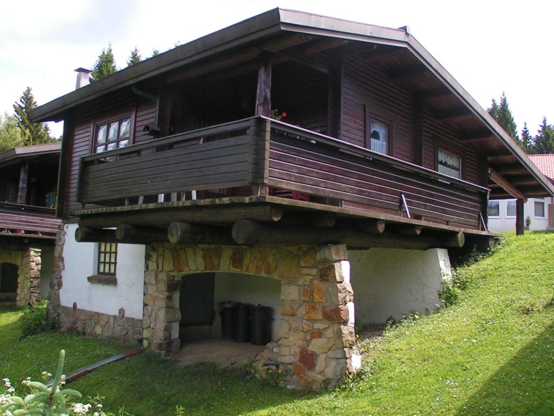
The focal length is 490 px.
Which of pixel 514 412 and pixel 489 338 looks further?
pixel 489 338

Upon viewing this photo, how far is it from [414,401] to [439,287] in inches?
182

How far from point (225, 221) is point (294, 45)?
3.15 meters

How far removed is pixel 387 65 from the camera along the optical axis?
10.9 metres

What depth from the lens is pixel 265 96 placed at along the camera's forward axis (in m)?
7.62

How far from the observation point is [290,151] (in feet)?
22.6

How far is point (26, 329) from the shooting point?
45.4 feet

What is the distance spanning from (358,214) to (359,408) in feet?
9.36

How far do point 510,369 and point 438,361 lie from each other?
3.65 feet

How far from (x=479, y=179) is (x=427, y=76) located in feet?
19.4

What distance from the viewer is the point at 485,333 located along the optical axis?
825cm

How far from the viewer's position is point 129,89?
38.5 ft

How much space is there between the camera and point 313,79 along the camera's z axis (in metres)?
10.2

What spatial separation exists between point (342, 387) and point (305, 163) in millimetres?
3488

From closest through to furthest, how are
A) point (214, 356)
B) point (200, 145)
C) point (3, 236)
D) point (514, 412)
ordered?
point (514, 412) < point (200, 145) < point (214, 356) < point (3, 236)

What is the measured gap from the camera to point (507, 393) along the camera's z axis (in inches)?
242

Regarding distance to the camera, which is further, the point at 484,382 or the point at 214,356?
the point at 214,356

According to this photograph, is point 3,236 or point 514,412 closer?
point 514,412

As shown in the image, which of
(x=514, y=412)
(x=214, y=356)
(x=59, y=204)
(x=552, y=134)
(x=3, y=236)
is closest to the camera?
(x=514, y=412)

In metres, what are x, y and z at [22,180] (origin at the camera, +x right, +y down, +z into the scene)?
(-9.59, -1.05, 18.13)

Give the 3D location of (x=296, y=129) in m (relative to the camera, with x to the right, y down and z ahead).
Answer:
(0.28, -1.10, 6.93)

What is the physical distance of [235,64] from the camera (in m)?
8.64

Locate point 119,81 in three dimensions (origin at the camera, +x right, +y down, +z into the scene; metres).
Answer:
(-3.34, -2.68, 10.28)
